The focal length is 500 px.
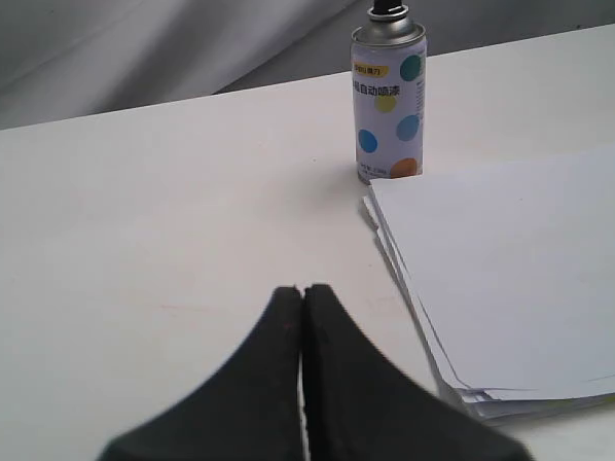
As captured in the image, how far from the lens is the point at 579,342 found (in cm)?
30.7

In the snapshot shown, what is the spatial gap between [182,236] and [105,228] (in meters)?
0.08

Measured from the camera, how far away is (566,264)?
355mm

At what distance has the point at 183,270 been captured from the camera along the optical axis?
0.40 m

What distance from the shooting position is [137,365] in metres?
0.34

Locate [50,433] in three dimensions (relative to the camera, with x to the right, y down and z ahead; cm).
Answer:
(-15.1, 11.9, 30.4)

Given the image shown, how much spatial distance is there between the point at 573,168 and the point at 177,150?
392 millimetres

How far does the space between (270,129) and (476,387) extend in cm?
37.5

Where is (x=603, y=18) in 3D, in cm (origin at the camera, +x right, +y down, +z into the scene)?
(58.6, -42.2, 100.6)

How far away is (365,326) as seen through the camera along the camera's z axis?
0.34 meters

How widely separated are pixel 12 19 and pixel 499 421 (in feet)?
2.69

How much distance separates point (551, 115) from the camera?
0.53 m

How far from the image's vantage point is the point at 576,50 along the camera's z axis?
2.106 feet

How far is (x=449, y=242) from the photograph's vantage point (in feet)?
1.26

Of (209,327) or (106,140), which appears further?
(106,140)

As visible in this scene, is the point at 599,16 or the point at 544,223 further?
the point at 599,16

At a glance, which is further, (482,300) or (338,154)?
(338,154)
